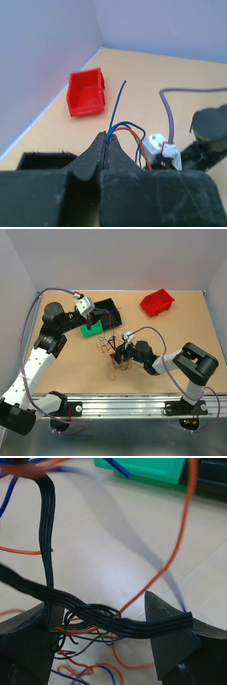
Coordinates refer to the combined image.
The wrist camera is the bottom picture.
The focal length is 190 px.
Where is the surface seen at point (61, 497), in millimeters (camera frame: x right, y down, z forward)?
(-80, -114, 288)

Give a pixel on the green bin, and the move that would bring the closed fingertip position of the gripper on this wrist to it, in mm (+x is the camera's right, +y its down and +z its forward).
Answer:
(147, 468), offset (50, -147, 80)

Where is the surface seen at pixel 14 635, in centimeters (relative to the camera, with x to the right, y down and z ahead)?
(-3.9, 2.5, 7.2)

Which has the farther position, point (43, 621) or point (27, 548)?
point (27, 548)

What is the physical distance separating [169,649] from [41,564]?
202 mm

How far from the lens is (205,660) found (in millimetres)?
56

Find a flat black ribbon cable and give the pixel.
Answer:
(119, 621)

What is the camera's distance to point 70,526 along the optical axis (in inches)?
10.20

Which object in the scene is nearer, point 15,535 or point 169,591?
point 169,591

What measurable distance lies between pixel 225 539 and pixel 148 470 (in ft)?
0.399

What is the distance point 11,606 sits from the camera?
22.5cm

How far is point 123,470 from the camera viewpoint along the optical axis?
0.244 m

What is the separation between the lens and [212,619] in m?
0.176

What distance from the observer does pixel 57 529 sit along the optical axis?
26.2 centimetres

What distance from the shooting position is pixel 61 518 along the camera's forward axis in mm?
269

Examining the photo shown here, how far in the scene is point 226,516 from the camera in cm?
21.8

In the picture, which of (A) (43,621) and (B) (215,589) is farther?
(B) (215,589)

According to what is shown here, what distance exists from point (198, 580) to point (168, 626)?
12.8cm

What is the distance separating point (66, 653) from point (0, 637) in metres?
0.138
